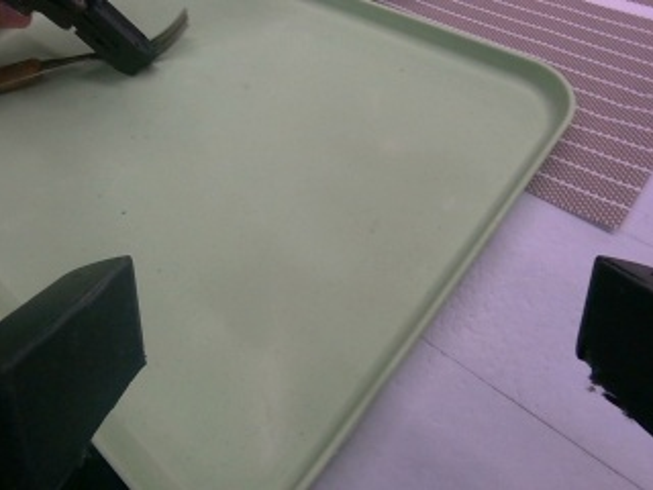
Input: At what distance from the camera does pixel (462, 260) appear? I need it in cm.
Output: 19 cm
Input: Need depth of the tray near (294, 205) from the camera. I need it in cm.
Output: 22 cm
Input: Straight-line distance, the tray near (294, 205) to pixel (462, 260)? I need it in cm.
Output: 8 cm
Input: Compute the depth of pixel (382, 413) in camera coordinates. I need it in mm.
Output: 167 mm
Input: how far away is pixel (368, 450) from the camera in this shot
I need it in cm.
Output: 16 cm
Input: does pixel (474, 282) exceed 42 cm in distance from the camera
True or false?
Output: False
